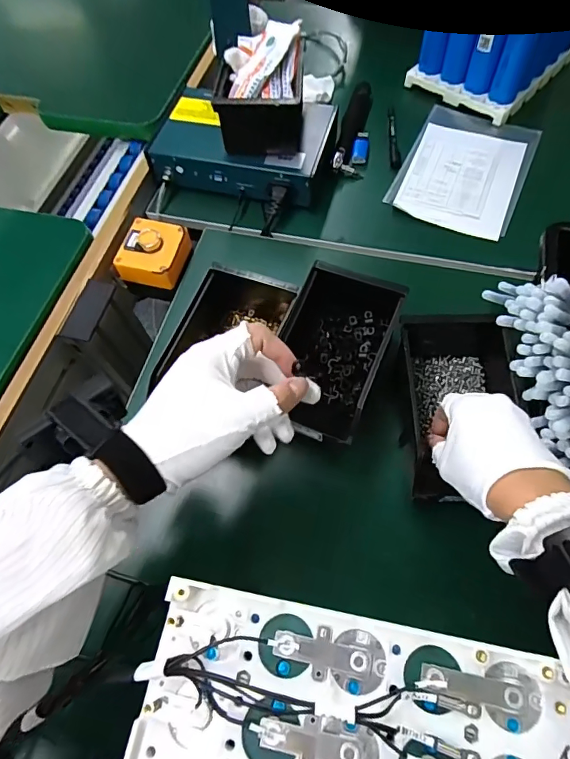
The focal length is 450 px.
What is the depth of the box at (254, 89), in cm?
59.7
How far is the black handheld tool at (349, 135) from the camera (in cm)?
68.6
